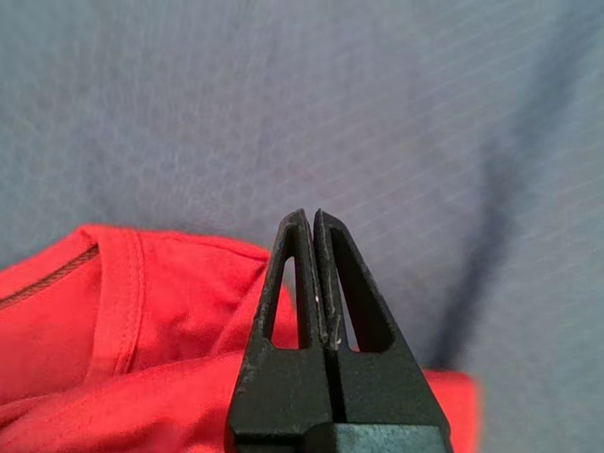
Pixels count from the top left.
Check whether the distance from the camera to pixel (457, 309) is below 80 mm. No.
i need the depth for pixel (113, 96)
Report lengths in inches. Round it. About 6 in.
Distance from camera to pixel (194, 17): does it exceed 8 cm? Yes.
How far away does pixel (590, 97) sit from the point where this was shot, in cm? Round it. About 20 cm.
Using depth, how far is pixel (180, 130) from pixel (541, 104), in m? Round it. About 0.17 m.
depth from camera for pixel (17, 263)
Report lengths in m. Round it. About 0.15 m.
